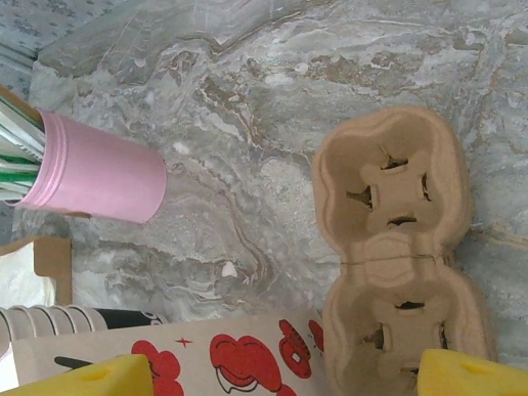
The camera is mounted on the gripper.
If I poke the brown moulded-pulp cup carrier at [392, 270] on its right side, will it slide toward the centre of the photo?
yes
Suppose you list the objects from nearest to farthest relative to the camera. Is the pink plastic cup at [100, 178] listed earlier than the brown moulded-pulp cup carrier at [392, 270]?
no
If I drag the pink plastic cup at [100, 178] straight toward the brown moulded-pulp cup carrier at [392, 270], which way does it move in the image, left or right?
right
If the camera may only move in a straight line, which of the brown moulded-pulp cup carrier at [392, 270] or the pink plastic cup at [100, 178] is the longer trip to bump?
the pink plastic cup
